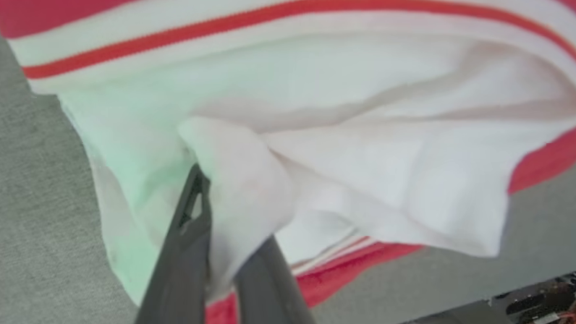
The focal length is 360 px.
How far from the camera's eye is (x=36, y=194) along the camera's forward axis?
0.413 ft

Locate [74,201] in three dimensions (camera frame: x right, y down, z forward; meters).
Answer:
(-0.083, 0.016, 0.130)

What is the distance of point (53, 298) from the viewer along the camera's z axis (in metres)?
0.154

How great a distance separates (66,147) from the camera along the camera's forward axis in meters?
0.118

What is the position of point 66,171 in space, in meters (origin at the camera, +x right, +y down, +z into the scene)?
(-0.082, 0.004, 0.123)

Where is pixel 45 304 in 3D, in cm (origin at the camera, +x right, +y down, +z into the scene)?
(-11.2, 6.8, 15.6)

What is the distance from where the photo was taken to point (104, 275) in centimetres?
15.3

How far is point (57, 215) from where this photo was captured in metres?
0.132

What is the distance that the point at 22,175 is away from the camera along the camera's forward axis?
12.1 cm

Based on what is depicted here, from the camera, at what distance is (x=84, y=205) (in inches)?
5.19

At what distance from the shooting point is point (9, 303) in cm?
15.2

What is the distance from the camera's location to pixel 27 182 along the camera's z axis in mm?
123
